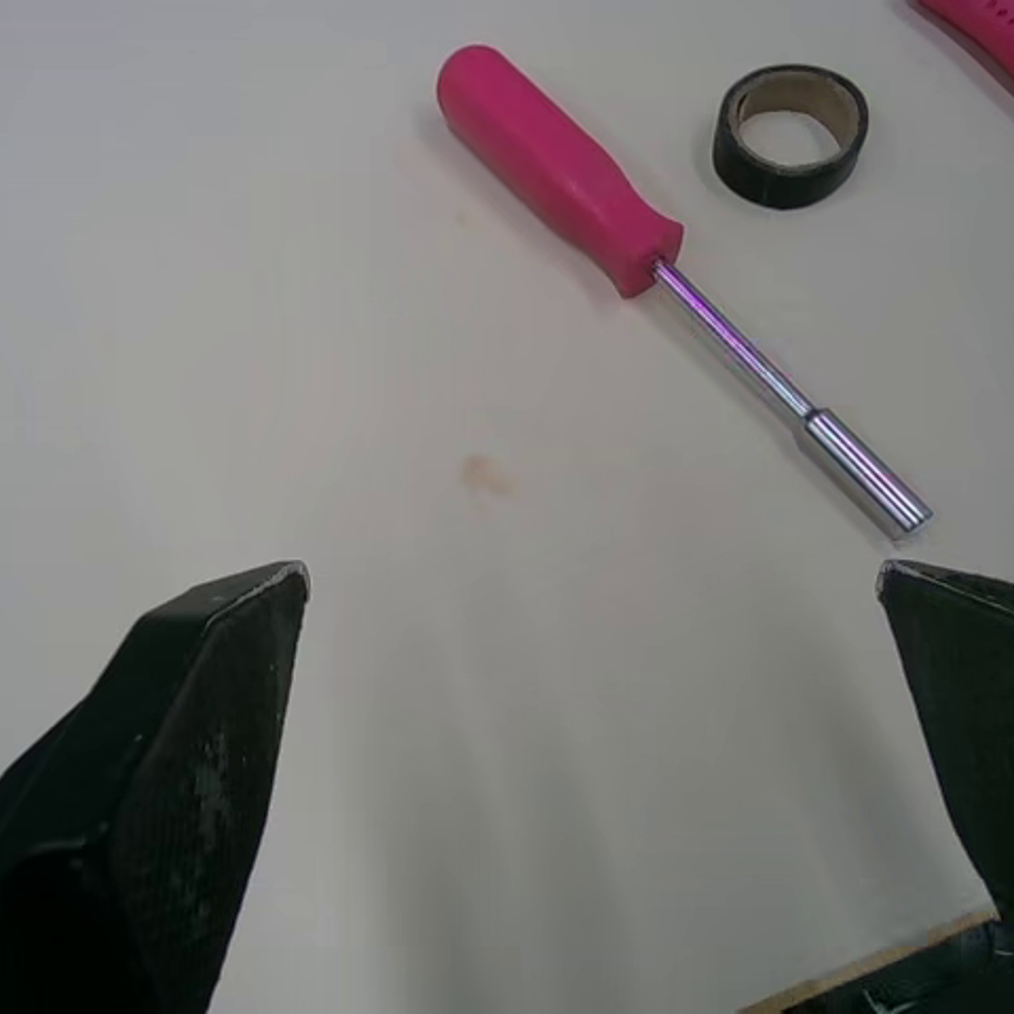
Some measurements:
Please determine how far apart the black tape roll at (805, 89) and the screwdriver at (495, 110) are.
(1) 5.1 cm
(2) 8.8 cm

(2)

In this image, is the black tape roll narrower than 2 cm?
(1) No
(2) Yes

(1)

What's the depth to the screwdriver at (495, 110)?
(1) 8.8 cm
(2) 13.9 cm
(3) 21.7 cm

(3)

